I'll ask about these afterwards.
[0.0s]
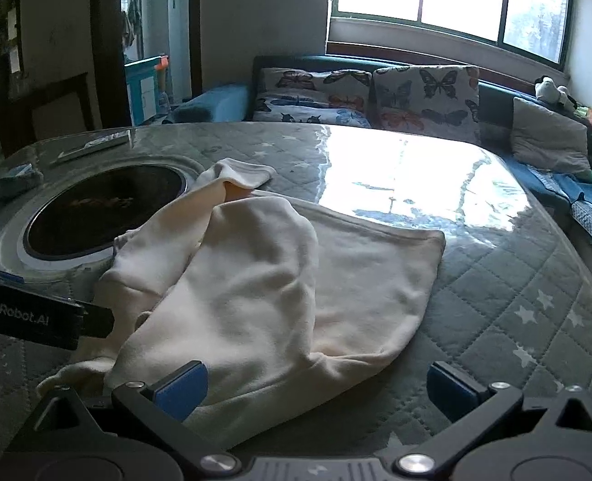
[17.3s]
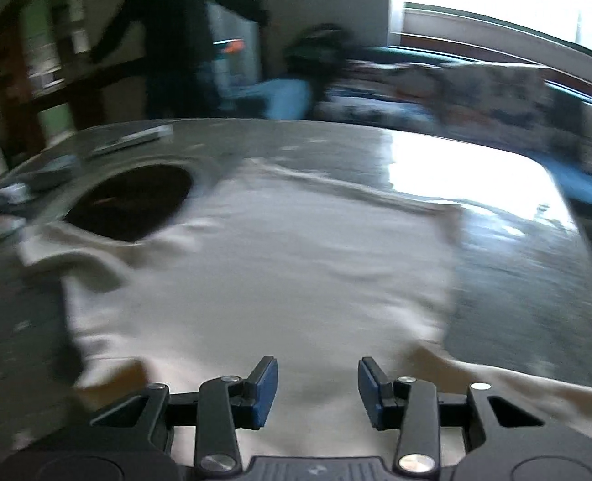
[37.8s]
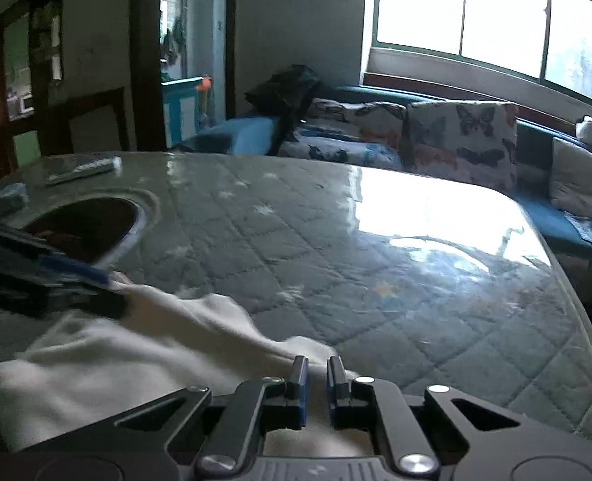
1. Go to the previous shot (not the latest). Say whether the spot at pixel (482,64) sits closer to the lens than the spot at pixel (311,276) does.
No.
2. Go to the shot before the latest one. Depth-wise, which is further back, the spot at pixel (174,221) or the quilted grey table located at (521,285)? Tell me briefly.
The spot at pixel (174,221), by depth.
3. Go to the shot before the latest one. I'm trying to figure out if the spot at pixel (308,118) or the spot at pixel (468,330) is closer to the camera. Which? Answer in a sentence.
The spot at pixel (468,330) is in front.
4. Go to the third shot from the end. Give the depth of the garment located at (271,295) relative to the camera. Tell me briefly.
Depth: 21.4 centimetres.
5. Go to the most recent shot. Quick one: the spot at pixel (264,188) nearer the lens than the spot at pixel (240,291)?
No.
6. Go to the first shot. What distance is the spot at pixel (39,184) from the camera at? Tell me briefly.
Roughly 47.0 centimetres from the viewpoint.
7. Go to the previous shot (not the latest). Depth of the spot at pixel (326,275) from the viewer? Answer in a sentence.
It's roughly 28.0 centimetres from the lens.
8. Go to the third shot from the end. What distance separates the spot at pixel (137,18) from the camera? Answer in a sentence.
I'd estimate 301.5 centimetres.
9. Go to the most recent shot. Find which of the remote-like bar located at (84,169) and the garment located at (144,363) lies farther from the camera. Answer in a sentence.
I think the remote-like bar.
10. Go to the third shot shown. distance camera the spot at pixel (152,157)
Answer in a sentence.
That's 63.9 centimetres.
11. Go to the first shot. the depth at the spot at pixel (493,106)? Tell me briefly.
Roughly 167.2 centimetres from the viewpoint.
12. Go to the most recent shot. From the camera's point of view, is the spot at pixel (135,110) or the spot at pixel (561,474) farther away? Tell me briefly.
The spot at pixel (135,110).
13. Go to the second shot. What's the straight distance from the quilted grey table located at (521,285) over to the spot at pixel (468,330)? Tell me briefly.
Best guess: 8.7 centimetres.
